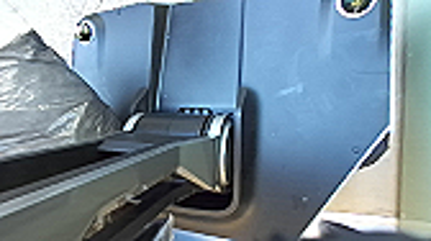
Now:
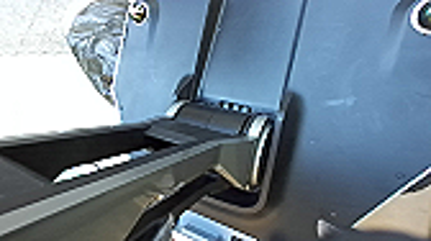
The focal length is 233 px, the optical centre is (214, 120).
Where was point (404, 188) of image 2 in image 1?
[360, 160]
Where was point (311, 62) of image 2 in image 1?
[259, 58]
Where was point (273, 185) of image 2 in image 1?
[243, 183]
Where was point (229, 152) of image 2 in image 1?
[190, 152]
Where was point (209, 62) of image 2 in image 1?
[163, 72]
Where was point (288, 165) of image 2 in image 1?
[254, 159]
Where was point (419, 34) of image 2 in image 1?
[346, 19]
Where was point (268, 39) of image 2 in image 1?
[216, 42]
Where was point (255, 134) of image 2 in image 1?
[216, 132]
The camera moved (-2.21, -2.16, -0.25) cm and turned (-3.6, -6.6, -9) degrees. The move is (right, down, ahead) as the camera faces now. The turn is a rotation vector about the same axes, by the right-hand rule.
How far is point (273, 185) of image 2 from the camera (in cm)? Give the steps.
Same point in image 1: (243, 183)
Lens distortion: small
Corrected for the turn = (243, 183) rotated by (3.6, 6.6, 9) degrees = (261, 174)
Disparity in x = 261 − 273 = -12 px
Pixels from centre = 261 − 214 = 47 px
Depth = (focal length × move right − pixels from centre × move ahead) / disparity = (233 × (-2.21) − 47 × (-0.25)) / (-12) = (-514.93 − (-11.75)) / (-12) = -503.18 / (-12) = 41.9 cm
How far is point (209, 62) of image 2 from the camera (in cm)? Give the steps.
Same point in image 1: (163, 72)
Lens distortion: small
Corrected for the turn = (163, 72) rotated by (3.6, 6.6, 9) degrees = (199, 52)
Disparity in x = 199 − 209 = -10 px
Pixels from centre = 199 − 214 = -15 px
Depth = (focal length × move right − pixels from centre × move ahead) / disparity = (233 × (-2.21) − (-15) × (-0.25)) / (-10) = (-514.93 − 3.75) / (-10) = -518.68 / (-10) = 51.9 cm
